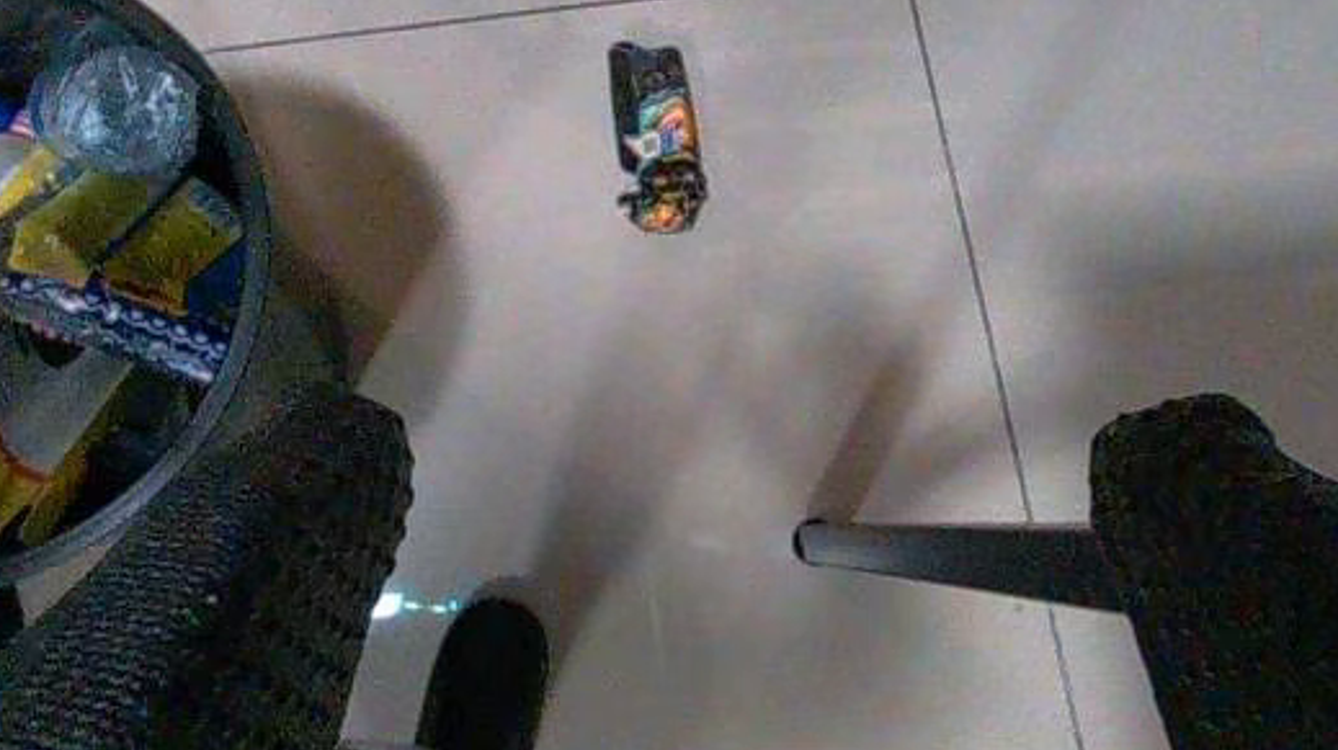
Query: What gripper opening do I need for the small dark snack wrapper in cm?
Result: 5.6 centimetres, roughly.
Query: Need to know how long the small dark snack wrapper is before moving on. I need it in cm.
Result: It's about 12.5 centimetres long.
